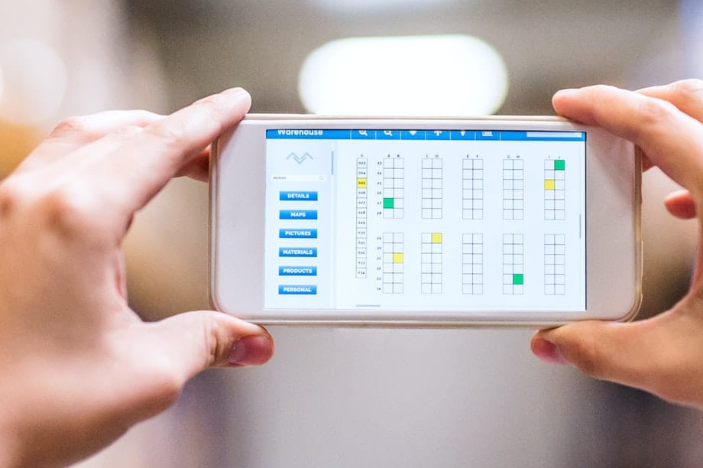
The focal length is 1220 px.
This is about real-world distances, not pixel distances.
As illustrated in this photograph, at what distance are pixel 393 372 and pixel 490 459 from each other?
422 mm

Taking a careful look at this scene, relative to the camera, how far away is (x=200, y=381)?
12.3 ft

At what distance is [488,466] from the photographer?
397cm

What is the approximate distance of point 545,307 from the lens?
0.74 meters

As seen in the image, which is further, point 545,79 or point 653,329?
point 545,79

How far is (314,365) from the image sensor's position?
4.08m

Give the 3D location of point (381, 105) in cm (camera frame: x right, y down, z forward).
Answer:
(10, -41, 384)

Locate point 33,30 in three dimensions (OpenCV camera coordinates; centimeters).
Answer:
(-55, -35, 213)

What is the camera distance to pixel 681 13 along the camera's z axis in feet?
11.5

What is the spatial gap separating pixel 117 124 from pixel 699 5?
7.66 feet

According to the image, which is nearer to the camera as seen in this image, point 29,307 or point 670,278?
point 29,307

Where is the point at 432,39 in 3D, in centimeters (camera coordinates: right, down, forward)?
(24, -57, 358)

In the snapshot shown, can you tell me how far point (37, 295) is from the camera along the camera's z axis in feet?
1.92

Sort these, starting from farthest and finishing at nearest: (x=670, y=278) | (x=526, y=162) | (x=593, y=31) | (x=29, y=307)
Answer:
1. (x=593, y=31)
2. (x=670, y=278)
3. (x=526, y=162)
4. (x=29, y=307)

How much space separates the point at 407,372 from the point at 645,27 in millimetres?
1344

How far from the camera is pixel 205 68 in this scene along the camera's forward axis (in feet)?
12.8

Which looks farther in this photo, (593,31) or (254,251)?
(593,31)

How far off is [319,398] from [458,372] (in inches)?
18.3

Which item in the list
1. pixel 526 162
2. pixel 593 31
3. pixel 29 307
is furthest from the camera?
pixel 593 31

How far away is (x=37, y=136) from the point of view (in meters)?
2.13

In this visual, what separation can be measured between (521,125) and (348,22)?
2902 millimetres

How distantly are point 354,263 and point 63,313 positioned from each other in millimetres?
220

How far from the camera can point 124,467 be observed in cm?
267
